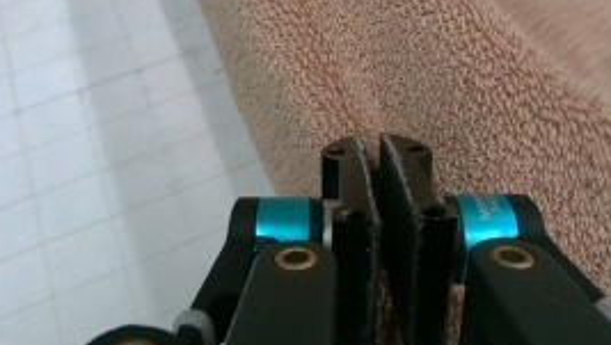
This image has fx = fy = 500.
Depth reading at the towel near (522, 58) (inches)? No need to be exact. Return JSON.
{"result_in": 6}
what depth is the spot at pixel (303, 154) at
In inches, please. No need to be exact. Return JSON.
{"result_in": 6}
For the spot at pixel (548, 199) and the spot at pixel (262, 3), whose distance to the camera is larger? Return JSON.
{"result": "spot at pixel (262, 3)"}
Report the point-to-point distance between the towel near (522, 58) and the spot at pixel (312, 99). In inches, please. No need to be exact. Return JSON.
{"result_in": 3}
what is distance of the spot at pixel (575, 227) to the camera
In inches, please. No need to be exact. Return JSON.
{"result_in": 5}
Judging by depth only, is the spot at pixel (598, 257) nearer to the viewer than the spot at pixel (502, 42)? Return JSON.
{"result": true}
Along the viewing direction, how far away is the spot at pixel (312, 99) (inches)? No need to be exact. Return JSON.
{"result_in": 6}
